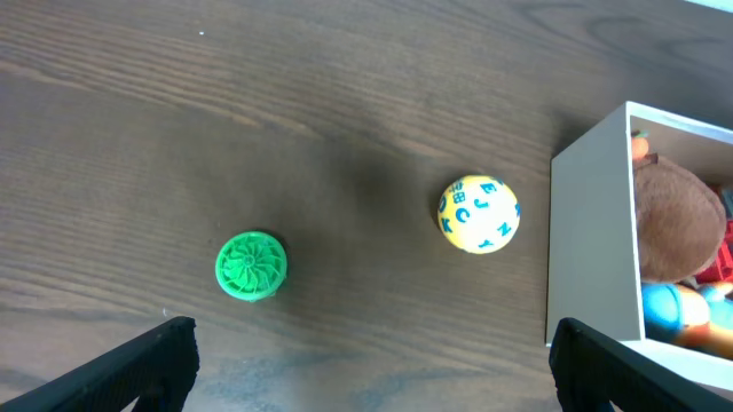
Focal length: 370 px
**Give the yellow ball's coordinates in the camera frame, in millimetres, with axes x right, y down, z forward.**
(83, -1, 283)

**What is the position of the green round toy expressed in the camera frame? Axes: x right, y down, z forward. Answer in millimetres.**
(-87, 40, 279)

